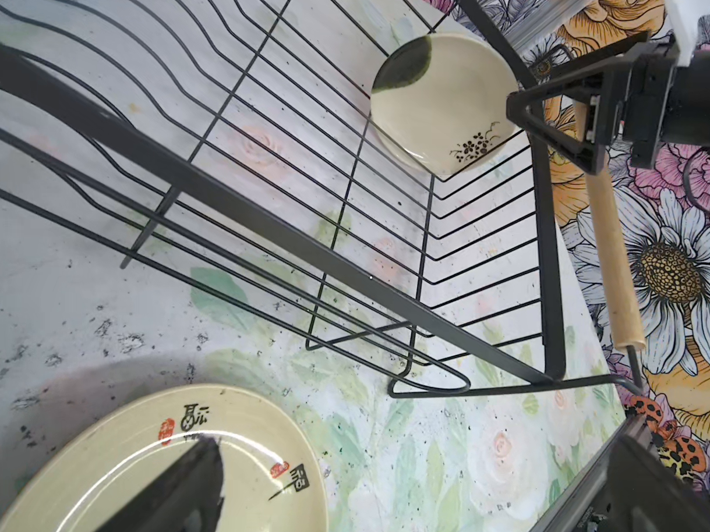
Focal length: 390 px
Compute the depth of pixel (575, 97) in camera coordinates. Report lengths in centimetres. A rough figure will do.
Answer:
23 cm
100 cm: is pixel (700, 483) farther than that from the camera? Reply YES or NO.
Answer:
NO
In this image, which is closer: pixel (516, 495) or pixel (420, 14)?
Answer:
pixel (516, 495)
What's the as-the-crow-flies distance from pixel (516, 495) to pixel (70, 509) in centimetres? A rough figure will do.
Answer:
38 cm
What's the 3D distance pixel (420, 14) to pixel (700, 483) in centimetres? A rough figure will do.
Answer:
86 cm
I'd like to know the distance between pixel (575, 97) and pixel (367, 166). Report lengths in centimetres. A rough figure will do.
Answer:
22 cm
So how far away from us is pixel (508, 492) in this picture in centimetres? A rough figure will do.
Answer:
40 cm
